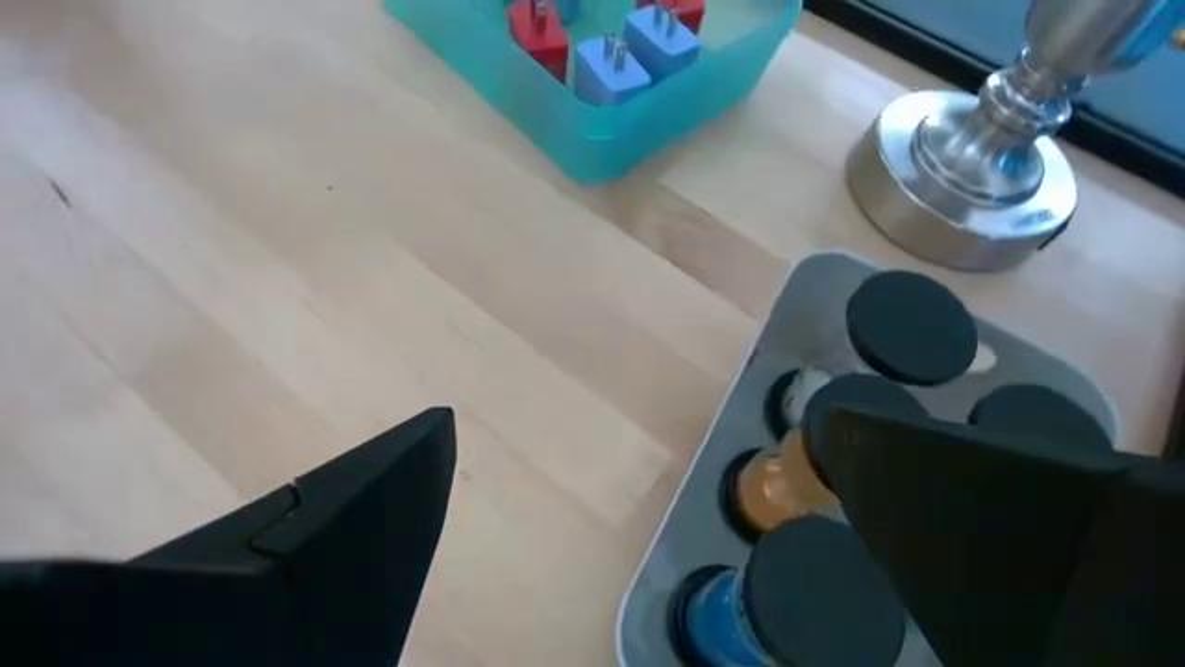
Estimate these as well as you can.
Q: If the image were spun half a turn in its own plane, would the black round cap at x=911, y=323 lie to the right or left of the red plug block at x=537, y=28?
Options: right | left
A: left
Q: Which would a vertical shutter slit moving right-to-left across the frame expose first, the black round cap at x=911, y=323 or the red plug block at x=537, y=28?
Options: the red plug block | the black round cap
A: the black round cap
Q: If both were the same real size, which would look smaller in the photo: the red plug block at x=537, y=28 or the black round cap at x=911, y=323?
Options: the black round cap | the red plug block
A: the red plug block
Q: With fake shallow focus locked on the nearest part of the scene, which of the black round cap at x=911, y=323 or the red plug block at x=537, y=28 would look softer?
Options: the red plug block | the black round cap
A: the red plug block
